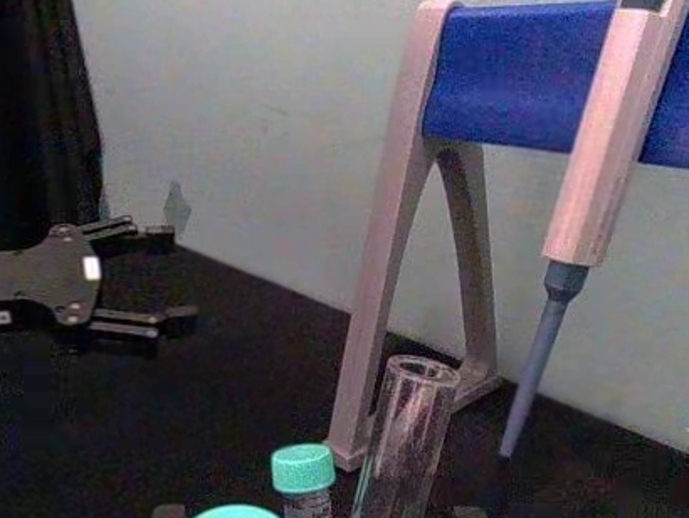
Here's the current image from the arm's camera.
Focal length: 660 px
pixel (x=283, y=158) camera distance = 66.8 cm
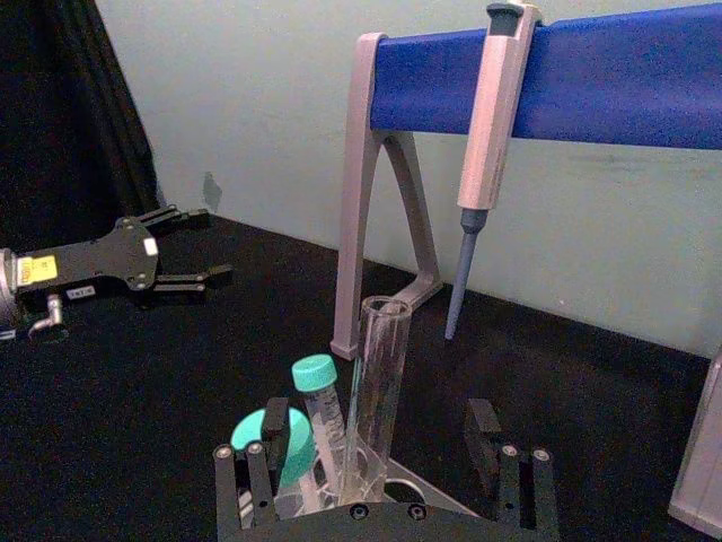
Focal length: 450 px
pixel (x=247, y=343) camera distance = 45.4 cm
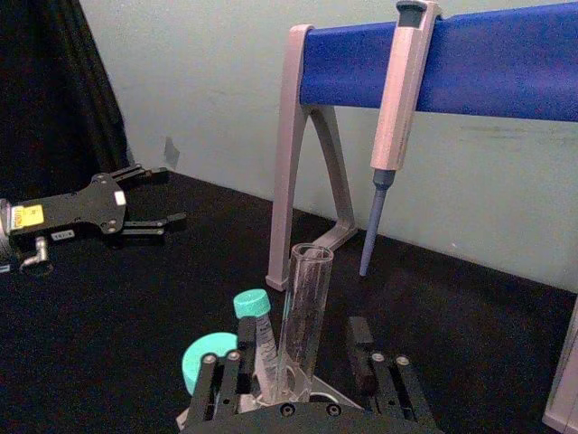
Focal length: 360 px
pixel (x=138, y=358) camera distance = 33.8 cm
